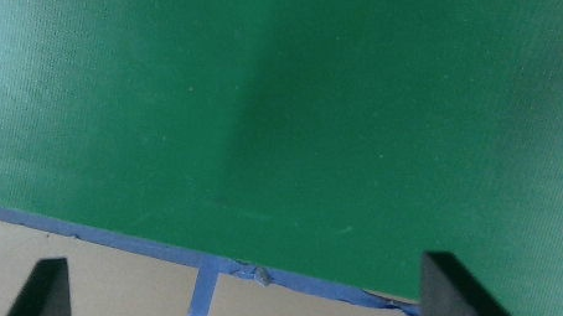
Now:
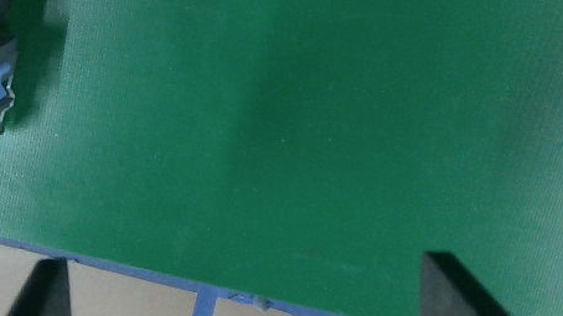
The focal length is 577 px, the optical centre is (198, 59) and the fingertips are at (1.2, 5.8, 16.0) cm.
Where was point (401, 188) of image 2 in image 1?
[405, 173]
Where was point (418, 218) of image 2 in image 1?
[421, 206]
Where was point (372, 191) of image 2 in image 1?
[377, 173]
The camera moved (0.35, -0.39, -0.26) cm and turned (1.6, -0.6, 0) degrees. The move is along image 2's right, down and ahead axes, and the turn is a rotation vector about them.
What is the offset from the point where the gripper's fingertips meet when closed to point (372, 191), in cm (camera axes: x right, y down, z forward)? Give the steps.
Same point in image 1: (377, 173)
Lens distortion: small
Without the rotation = (377, 173) rotated by (-1.6, 0.6, 0) degrees = (385, 190)
Shift in x = 385 - 372 = 13 px
Pixels from centre = 385 - 198 = 187 px
Depth = (focal length * move right - pixels from centre * move ahead) / shift = (577 * 0.35 - 187 * (-0.26)) / 13 = (201.95 - (-48.62)) / 13 = 250.57 / 13 = 19.3 cm
Right of the camera = (x - centre x) * depth / focal length = (372 - 198) * 19.3 / 577 = 5.8 cm
Down from the camera = (y - centre y) * depth / focal length = (191 - 59) * 19.3 / 577 = 4.4 cm
Offset = (right, down, depth) - fingertips = (5.8, 4.4, 19.3) - (1.2, 5.8, 16.0) = (4.6, -1.4, 3.3) cm
Between the fingers? no
